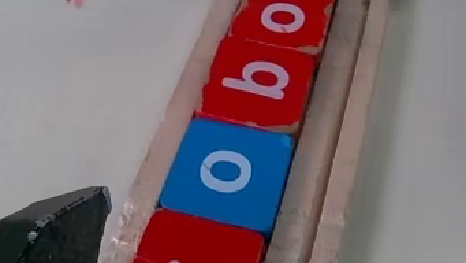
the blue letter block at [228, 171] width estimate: 3.1 centimetres
